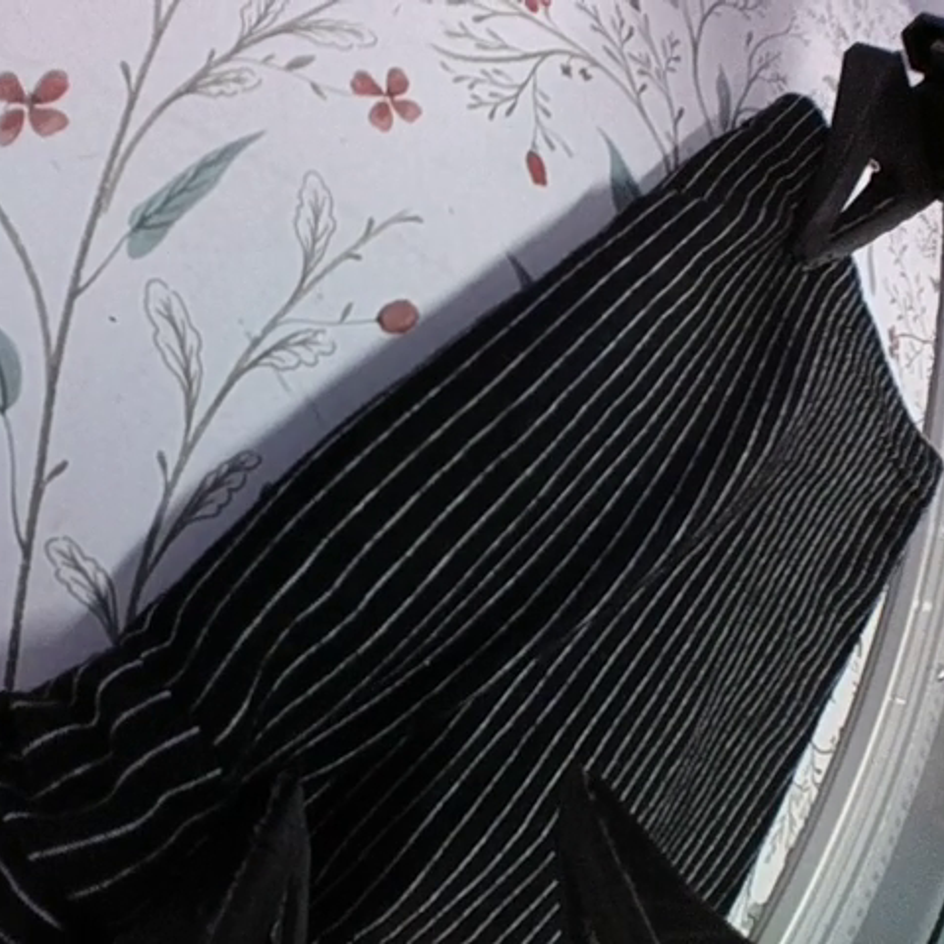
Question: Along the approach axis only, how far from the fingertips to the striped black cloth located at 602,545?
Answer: ~4.2 cm

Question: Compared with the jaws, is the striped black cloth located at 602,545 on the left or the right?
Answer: right

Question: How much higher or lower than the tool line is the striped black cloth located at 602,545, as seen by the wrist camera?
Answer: up 2.0 cm

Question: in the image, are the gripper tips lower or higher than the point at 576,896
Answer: higher

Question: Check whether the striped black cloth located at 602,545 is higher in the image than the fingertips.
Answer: yes

